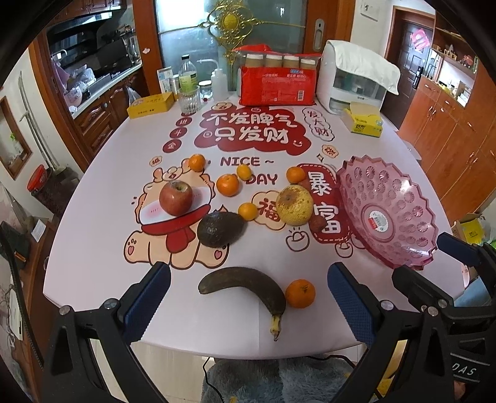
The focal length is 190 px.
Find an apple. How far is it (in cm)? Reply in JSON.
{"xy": [175, 197], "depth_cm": 31.5}
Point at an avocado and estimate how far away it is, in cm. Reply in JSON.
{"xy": [220, 229], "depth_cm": 28.8}
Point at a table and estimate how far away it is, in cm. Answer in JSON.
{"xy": [263, 322], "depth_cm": 24.9}
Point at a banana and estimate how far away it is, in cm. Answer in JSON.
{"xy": [248, 283], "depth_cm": 25.8}
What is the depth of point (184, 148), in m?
0.469
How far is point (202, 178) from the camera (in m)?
0.405
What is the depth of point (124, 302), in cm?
6.7
